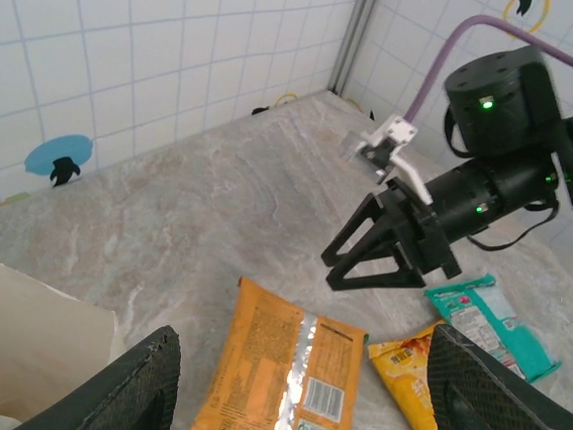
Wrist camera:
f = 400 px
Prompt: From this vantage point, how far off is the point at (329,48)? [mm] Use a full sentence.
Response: The camera sees the point at (329,48) at a depth of 863mm.

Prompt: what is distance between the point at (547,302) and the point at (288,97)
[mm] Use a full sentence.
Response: The distance of the point at (547,302) from the point at (288,97) is about 625mm.

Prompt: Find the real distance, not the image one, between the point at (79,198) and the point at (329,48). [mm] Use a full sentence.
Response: Measured point to point, the point at (79,198) and the point at (329,48) are 602mm apart.

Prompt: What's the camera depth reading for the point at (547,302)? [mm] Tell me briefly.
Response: The point at (547,302) is at a depth of 608mm.

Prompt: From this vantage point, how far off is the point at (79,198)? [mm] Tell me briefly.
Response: The depth at the point at (79,198) is 540mm.

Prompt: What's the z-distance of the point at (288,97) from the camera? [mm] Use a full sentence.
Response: Along the camera's viewing axis, the point at (288,97) is 868mm out.

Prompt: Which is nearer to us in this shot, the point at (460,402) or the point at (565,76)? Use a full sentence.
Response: Of the point at (460,402) and the point at (565,76), nearest the camera position is the point at (460,402).

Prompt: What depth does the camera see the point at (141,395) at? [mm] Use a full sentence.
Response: The picture puts the point at (141,395) at a depth of 75mm.

